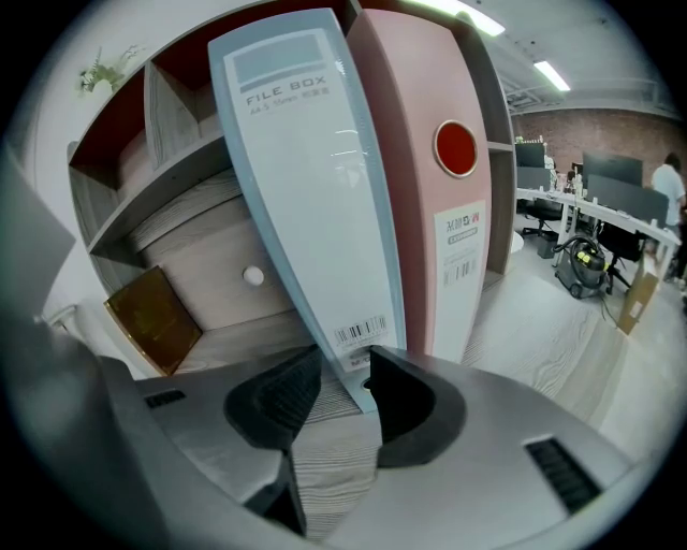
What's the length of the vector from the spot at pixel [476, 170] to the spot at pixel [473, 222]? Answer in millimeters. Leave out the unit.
29

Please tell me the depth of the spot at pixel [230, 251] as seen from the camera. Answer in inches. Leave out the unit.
11.6

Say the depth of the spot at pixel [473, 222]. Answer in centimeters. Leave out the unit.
7.5

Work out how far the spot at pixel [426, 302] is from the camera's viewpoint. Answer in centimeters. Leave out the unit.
9.2

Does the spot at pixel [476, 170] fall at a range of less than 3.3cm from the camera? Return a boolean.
false

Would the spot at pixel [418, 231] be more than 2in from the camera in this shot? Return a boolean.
true

